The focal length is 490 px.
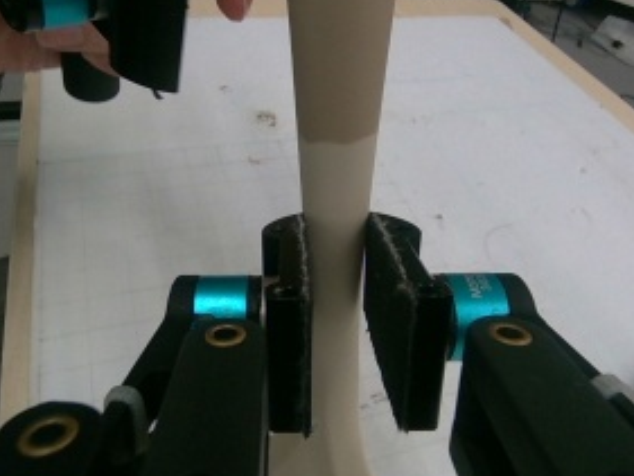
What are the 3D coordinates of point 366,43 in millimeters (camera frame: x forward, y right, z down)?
(76, 8, -30)

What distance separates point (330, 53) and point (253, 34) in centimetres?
45.0

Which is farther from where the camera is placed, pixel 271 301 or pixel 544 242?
pixel 544 242

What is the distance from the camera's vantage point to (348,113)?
8.1cm

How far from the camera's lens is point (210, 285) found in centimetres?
8.2

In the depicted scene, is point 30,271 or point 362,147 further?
point 30,271

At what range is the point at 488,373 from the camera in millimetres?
63

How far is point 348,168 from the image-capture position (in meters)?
0.085

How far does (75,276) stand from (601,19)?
2865mm

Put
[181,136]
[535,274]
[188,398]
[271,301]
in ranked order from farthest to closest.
[181,136], [535,274], [271,301], [188,398]

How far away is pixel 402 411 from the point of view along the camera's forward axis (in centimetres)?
8.3

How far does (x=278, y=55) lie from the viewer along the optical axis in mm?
465

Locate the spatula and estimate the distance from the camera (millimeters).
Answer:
[335, 93], 79 millimeters

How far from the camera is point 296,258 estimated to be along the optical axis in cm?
8.5

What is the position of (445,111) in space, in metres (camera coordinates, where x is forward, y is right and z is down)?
(0.445, 0.114, -0.113)

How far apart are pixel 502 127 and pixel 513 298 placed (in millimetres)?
398

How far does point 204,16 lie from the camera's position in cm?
50.0

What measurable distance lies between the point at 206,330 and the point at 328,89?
1.67 inches
